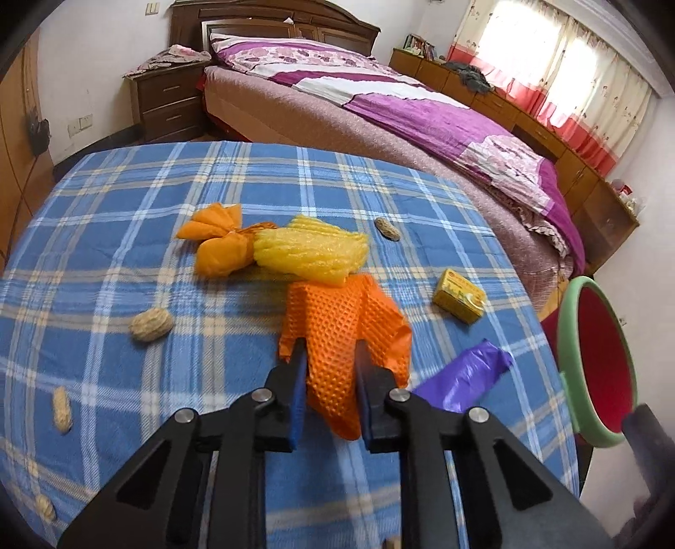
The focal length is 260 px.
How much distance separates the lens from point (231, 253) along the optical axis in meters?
0.14

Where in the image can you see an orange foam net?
(346, 321)

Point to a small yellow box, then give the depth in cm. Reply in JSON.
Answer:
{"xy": [460, 296], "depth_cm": 17.9}

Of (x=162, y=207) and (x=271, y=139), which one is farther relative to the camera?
(x=271, y=139)

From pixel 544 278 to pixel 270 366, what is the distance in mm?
696

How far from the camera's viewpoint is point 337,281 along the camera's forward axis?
13.3cm

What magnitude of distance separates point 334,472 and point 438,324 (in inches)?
4.92

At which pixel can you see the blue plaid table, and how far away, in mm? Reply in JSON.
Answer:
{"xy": [169, 178], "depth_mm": 206}

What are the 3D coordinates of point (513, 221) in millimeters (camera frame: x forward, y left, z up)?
(546, -466, 149)

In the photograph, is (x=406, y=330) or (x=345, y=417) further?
(x=406, y=330)

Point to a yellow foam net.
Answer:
[312, 249]

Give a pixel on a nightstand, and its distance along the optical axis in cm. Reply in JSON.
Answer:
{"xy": [169, 101], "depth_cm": 96.3}

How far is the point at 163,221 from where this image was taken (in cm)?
17.4

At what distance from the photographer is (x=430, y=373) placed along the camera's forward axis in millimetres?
154

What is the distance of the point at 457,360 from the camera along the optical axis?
147mm

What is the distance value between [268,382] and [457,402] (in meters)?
0.10

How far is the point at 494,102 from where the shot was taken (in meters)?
1.89

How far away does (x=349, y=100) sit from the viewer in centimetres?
74.7

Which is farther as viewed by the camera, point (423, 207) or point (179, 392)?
point (423, 207)

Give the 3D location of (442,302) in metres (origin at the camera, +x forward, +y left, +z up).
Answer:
(0.186, -0.083, -0.017)

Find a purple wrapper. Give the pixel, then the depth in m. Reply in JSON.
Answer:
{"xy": [464, 376], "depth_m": 0.134}

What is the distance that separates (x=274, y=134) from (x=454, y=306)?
100.1 cm

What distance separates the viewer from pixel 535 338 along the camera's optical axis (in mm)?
198
